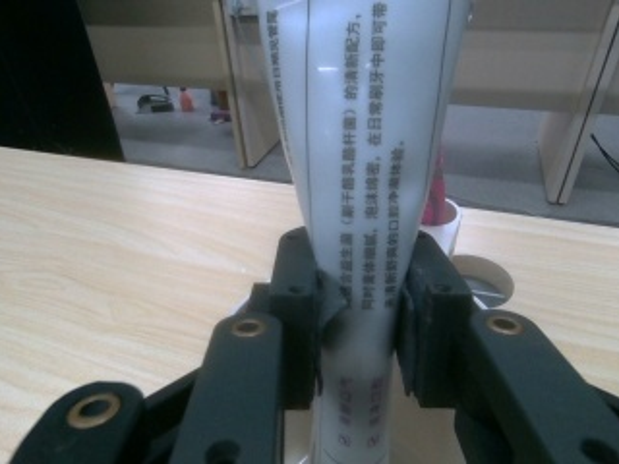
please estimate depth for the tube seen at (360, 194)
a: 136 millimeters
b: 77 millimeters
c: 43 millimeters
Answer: b
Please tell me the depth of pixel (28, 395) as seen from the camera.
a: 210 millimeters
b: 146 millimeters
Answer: a
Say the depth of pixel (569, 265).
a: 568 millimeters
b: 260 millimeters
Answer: b
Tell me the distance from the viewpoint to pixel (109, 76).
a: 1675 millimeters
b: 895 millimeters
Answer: a
